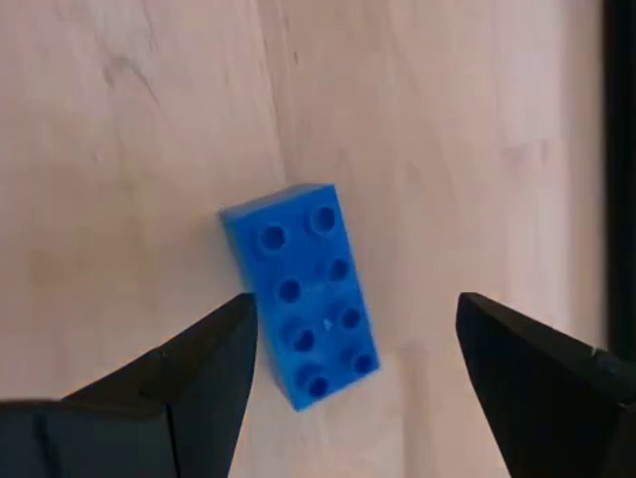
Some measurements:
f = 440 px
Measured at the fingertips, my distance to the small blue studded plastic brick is 1 inch.
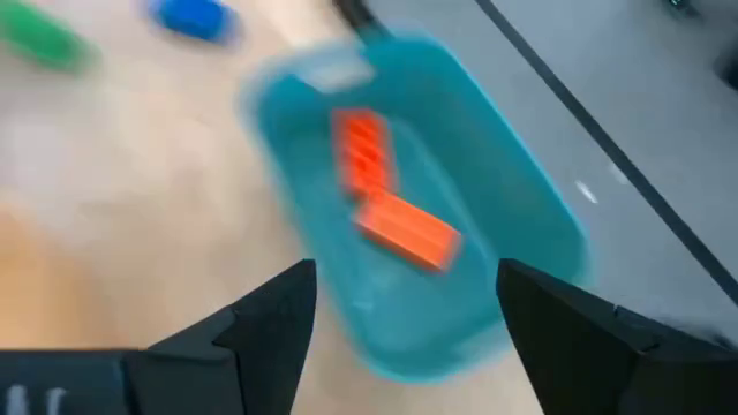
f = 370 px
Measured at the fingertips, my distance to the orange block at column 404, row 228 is 6 inches.
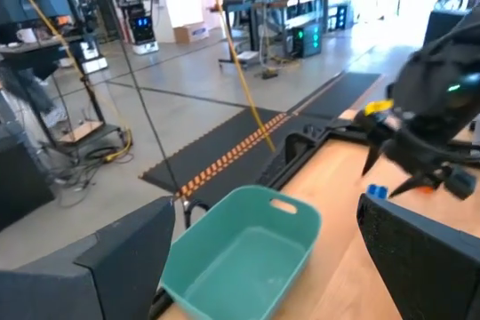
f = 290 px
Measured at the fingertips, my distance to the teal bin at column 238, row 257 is 14 inches.
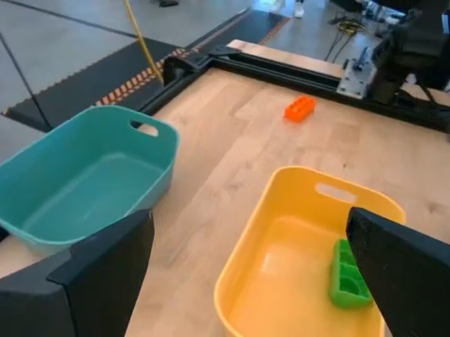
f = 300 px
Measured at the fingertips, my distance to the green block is 9 inches.
